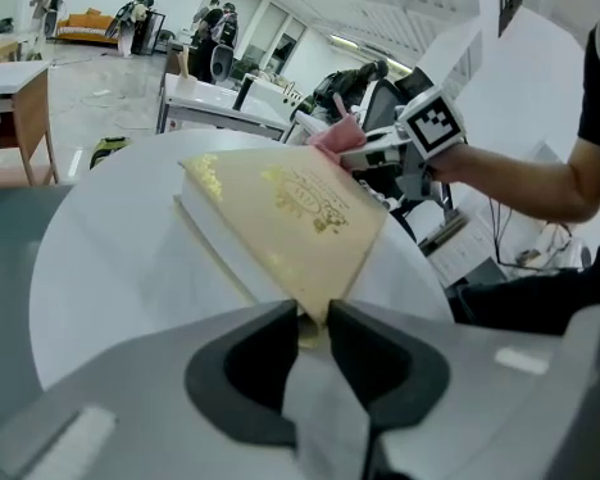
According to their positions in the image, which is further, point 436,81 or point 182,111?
point 436,81

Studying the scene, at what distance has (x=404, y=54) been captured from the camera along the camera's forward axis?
2.584 m

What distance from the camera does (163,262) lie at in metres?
0.124

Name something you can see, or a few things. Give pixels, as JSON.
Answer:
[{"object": "book", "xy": [287, 217]}]

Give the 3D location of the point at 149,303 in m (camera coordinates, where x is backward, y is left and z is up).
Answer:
(-0.106, 0.093, -0.043)

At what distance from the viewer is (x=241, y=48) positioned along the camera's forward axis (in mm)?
3823

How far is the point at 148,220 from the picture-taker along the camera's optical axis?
13.3cm

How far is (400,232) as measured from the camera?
1.258 feet

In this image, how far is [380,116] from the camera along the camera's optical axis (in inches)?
35.31

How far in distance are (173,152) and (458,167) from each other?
0.369 metres

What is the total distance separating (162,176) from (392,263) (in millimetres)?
327

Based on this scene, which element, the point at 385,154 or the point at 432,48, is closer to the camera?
the point at 385,154

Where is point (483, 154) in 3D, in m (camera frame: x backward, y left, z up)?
(-0.181, -0.252, 0.105)

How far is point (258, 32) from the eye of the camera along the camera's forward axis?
362.6 centimetres

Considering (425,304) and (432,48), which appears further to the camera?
(432,48)

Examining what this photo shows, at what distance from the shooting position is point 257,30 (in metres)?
3.550

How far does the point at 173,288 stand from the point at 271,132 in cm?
116.3

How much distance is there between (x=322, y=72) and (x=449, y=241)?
5.771m
